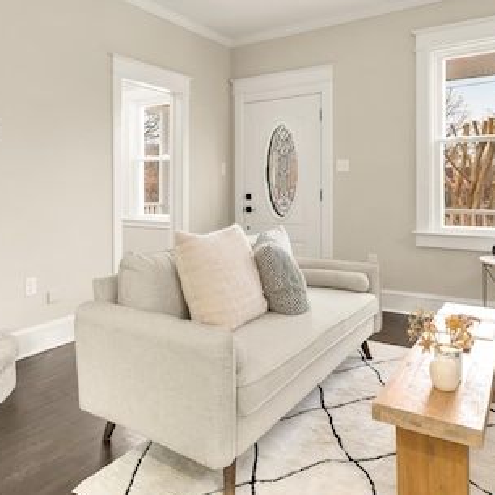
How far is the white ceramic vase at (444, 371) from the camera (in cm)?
159.8
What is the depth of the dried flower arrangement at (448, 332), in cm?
171.1
